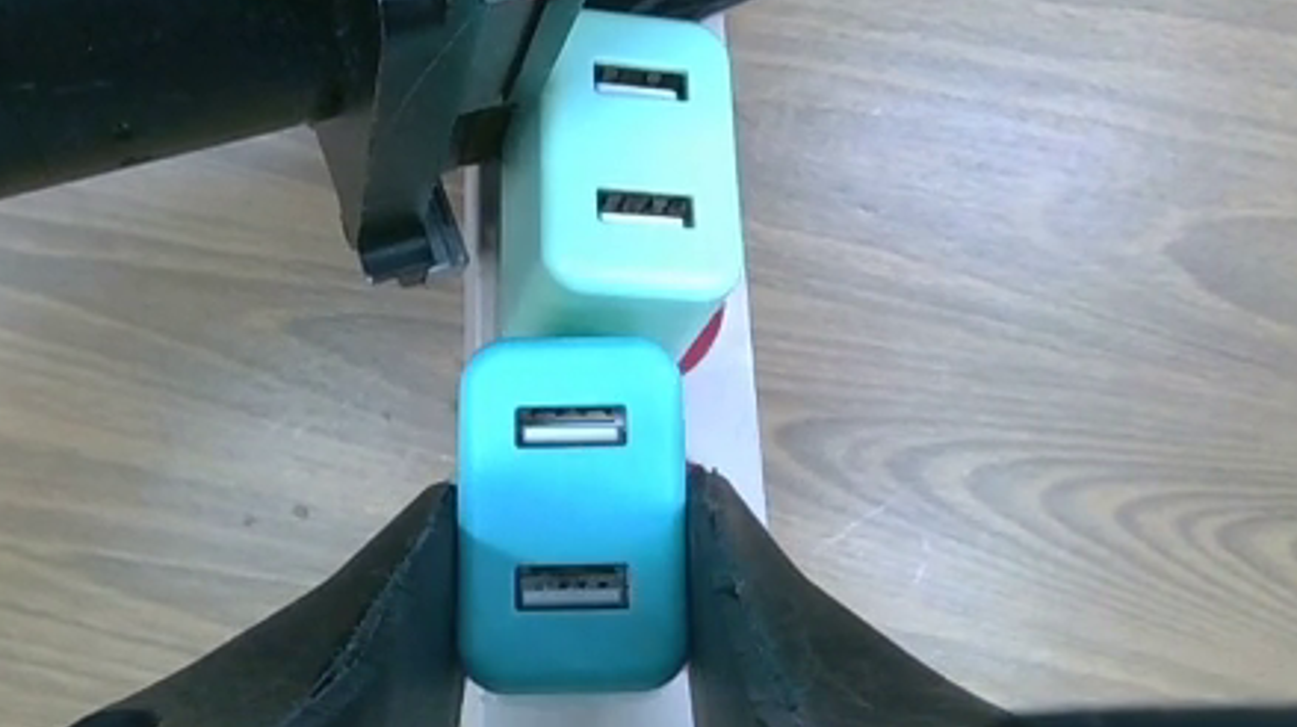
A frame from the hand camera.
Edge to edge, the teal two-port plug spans 0.024 m.
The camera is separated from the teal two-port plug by 0.121 m.
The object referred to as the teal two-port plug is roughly 0.036 m long.
